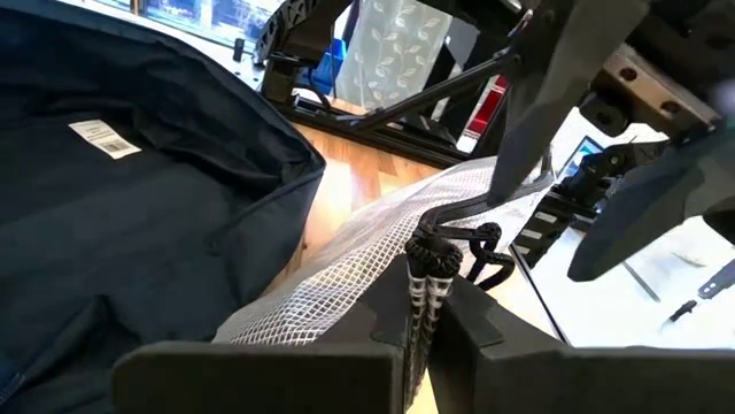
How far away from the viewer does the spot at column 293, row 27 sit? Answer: 493 mm
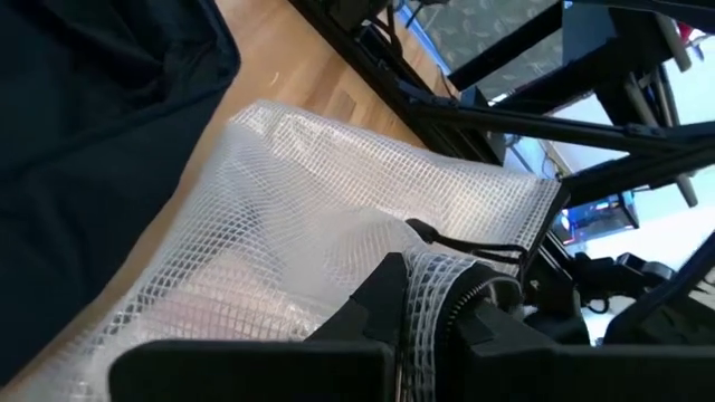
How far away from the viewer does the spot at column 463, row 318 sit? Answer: 64 mm
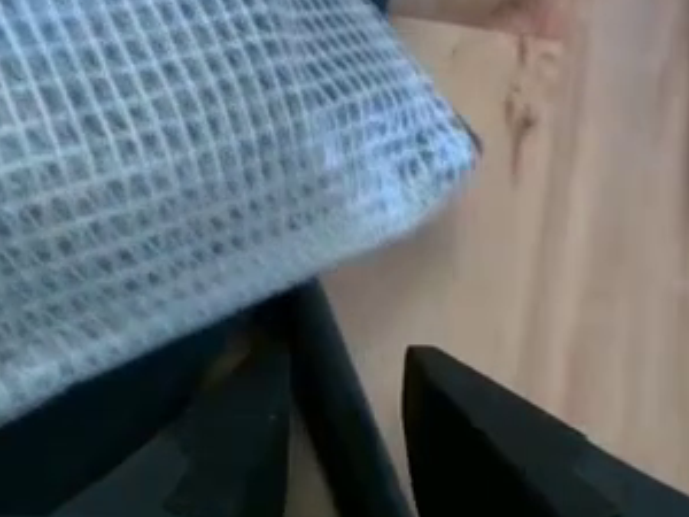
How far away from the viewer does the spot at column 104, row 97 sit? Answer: 83 mm
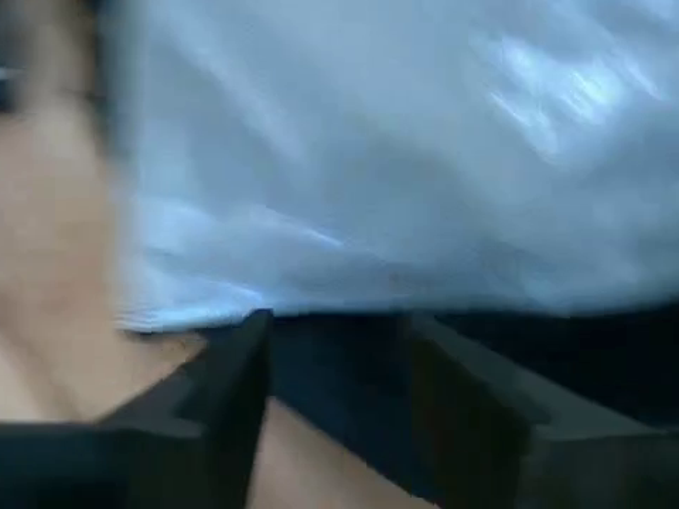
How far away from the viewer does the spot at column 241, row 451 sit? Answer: 72 mm
